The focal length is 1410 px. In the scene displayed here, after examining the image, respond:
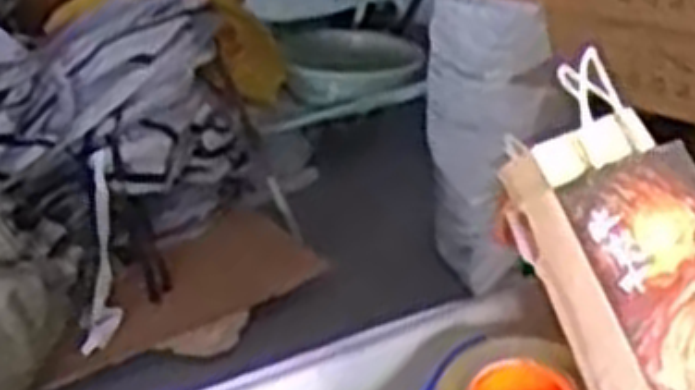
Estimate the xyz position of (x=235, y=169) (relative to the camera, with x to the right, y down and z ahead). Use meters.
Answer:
(-0.238, -0.055, 2.986)

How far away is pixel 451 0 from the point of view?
2724mm

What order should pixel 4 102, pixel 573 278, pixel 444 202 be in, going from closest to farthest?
pixel 573 278
pixel 4 102
pixel 444 202

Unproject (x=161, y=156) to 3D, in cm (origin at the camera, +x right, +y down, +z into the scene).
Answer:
(-36.6, -7.7, 275.7)

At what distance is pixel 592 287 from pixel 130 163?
73.77 inches

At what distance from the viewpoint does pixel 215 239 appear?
9.554 ft

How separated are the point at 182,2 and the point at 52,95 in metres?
0.312

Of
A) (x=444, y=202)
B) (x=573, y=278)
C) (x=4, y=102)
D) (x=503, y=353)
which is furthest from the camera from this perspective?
(x=444, y=202)

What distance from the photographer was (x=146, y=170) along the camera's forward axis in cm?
273.3

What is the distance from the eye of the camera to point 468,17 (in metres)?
2.775

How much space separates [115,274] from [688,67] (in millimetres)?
1602

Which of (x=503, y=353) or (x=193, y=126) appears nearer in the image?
(x=503, y=353)

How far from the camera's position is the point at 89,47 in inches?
106.91

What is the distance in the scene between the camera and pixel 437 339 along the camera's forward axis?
43.75 inches

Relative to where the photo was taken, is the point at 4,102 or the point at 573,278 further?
the point at 4,102

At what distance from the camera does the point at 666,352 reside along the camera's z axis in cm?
96.4

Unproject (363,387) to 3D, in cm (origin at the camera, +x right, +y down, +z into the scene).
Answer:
(1.2, 15.0, 110.4)

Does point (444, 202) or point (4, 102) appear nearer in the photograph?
point (4, 102)

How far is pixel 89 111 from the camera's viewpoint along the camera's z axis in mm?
2670

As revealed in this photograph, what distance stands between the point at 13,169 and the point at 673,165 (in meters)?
1.777

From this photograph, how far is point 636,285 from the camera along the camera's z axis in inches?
38.19

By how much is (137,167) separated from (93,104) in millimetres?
158

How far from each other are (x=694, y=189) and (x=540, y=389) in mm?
186
